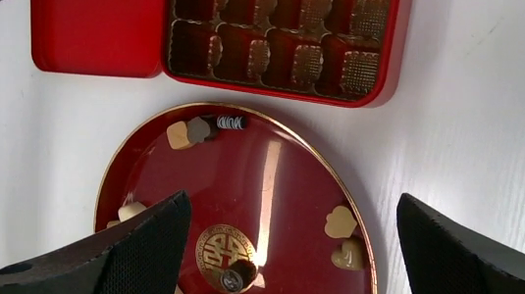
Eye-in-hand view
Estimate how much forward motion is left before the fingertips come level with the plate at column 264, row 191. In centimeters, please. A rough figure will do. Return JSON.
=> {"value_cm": 11}
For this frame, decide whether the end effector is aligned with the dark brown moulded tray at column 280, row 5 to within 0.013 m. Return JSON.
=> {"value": false}
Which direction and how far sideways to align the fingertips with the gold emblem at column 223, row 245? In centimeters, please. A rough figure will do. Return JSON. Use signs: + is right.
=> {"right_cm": -7}
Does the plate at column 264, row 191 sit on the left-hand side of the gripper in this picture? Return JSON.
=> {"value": true}
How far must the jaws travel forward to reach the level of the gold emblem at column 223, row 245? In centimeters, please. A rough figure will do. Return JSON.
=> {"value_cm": 9}
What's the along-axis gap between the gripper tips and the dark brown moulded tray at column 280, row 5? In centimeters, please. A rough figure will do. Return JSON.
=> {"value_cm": 20}
